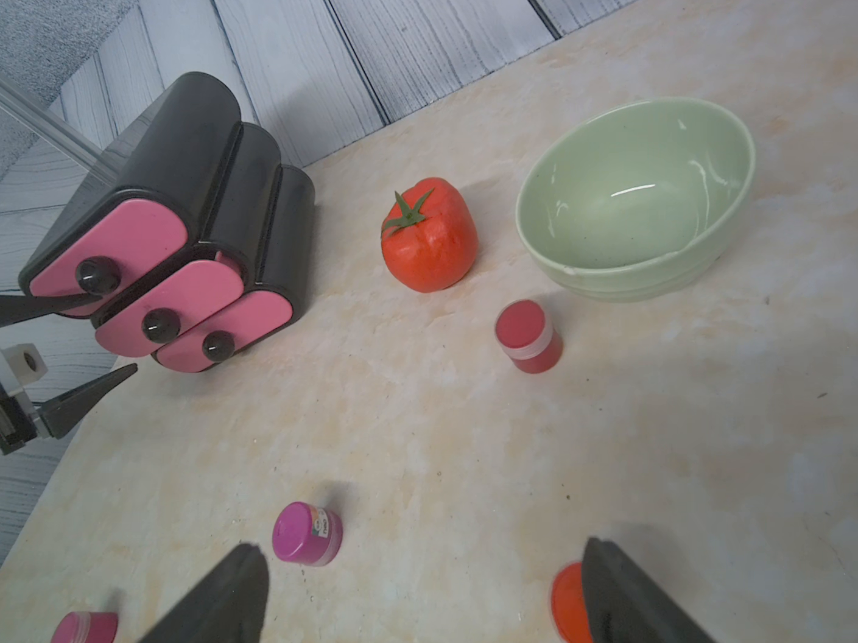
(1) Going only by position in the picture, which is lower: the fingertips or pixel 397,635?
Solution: Pixel 397,635
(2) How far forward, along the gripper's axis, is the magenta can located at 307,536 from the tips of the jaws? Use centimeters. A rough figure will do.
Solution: 10 centimeters
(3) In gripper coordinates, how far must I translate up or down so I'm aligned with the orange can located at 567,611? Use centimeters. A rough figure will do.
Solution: Down by 8 centimeters
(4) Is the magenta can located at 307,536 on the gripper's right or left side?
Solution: Left
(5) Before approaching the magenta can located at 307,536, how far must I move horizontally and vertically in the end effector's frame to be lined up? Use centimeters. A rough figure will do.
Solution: Left by 7 centimeters, down by 14 centimeters
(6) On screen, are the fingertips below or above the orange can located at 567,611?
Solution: Above
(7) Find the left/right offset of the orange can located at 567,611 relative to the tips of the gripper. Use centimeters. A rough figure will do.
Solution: Right by 6 centimeters
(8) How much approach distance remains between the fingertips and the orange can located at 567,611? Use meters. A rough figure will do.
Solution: 0.04 meters
